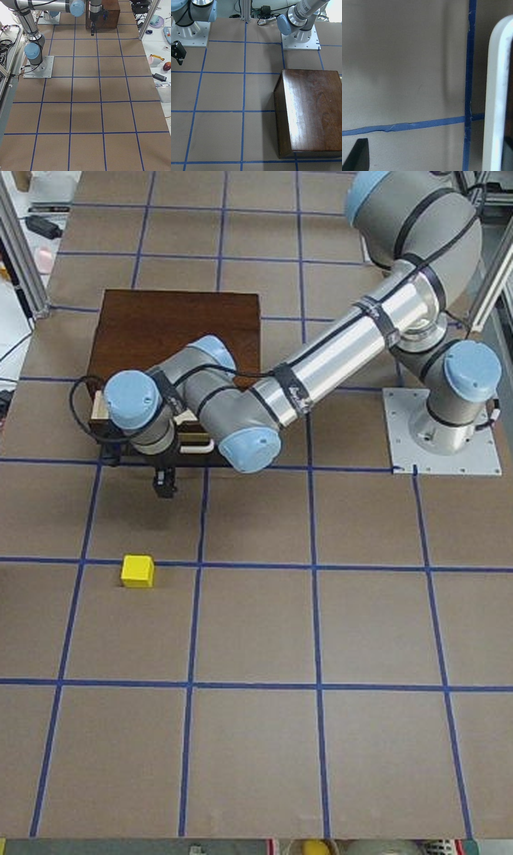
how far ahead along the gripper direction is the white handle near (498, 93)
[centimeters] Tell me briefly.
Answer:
Approximately 0.8 centimeters.
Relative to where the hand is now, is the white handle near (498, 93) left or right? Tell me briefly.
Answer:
Should be right.
